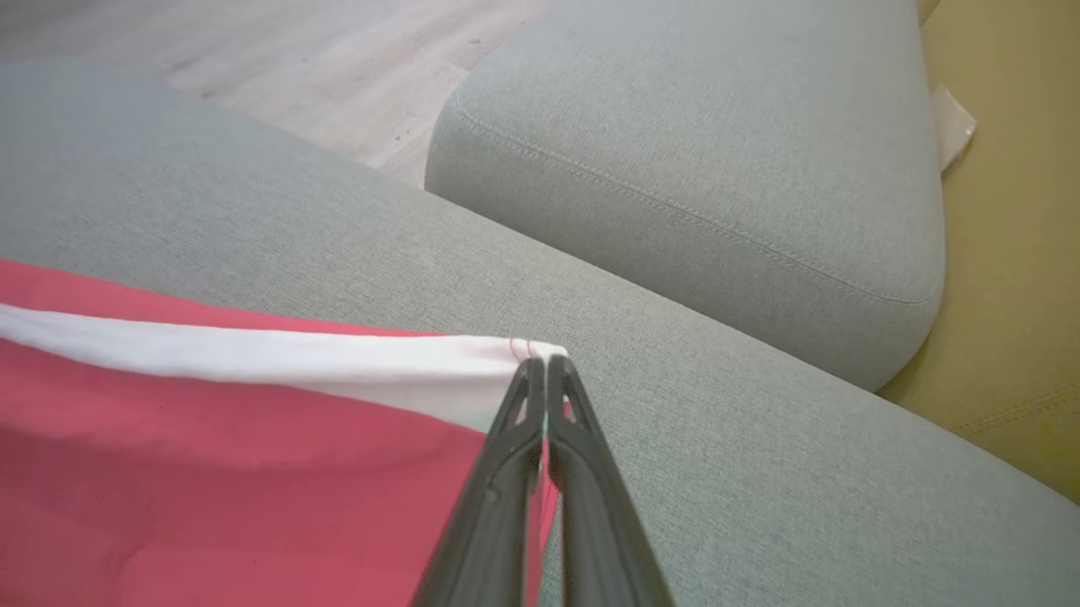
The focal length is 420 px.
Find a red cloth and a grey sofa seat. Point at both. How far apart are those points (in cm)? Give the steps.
Red cloth: pixel (301, 511), depth ≈ 17.2 cm
Grey sofa seat: pixel (688, 136), depth ≈ 41.4 cm
Gap in the image plane ≈ 37.1 cm
Depth gap = 41.4 − 17.2 = 24.2 cm
Distance = √(gap in the image plane² + depth gap²) = √(37.1² + 24.2²) = 44.3 cm
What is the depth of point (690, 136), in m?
0.414
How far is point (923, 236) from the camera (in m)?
0.388
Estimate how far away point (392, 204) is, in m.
0.310
